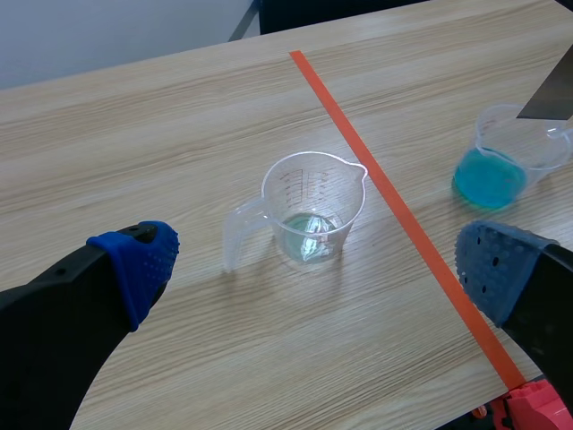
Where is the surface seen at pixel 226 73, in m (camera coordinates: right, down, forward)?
(-0.097, -0.228, 0.535)

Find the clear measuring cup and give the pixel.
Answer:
[313, 202]

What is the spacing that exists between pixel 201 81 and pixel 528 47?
0.542 meters

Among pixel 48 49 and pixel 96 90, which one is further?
pixel 48 49

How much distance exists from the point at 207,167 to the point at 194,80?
6.81 inches

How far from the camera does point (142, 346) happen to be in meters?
0.327

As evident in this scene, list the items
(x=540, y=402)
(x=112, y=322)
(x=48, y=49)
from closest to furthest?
(x=112, y=322) → (x=540, y=402) → (x=48, y=49)

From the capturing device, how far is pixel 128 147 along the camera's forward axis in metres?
0.454

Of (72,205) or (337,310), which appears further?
(72,205)

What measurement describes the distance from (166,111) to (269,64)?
17.7 centimetres

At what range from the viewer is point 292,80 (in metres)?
0.529

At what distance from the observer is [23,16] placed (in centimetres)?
69.6

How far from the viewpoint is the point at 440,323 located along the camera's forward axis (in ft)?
1.119

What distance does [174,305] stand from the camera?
1.140ft

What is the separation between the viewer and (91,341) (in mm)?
80

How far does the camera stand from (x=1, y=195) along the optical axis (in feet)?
1.349

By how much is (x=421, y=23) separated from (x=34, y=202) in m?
0.659

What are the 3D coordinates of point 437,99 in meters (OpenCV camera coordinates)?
(0.217, -0.180, 0.512)
